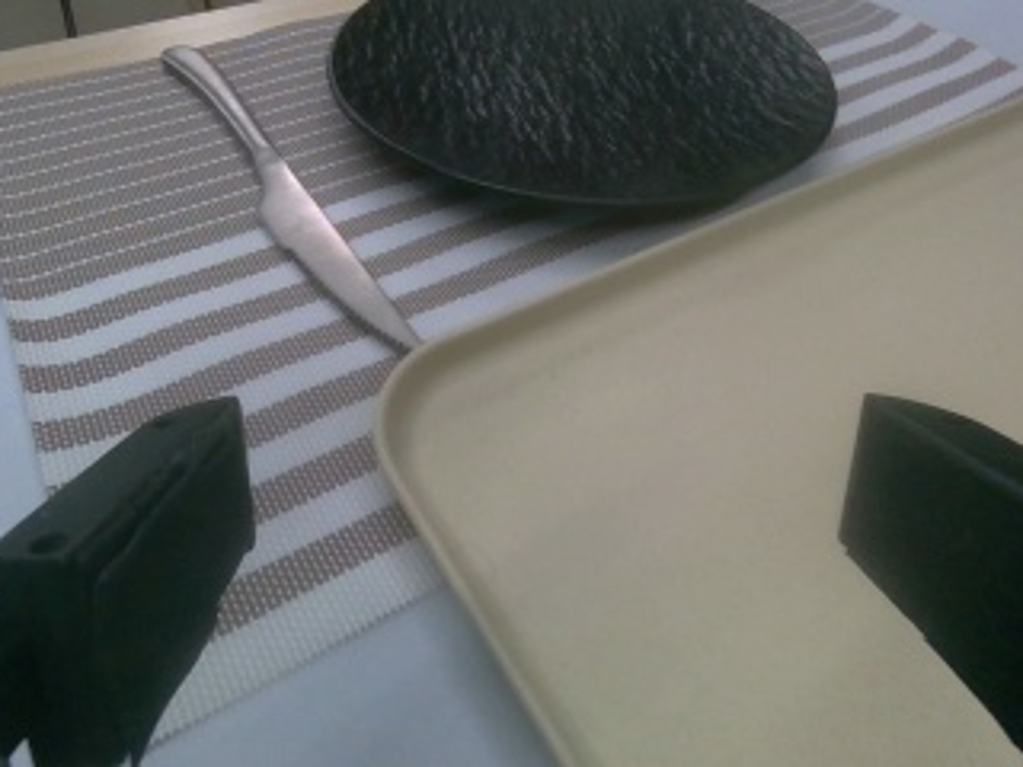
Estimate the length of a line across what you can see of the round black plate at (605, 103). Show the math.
Real size ~ 19.3 cm
Edge pixels: (340, 102), (835, 102)
Size in pixels = 835 - 340 = 495 px
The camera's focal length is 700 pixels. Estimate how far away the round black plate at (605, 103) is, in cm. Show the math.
Distance = focal length * real size / size in pixels = 700 * 19.3 / 495 = 27.3 cm
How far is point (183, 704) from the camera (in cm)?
14.5
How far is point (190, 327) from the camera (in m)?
0.21
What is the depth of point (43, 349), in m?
0.21
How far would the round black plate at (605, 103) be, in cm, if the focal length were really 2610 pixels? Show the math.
Distance = focal length * real size / size in pixels = 2610 * 19.3 / 495 = 101.8 cm
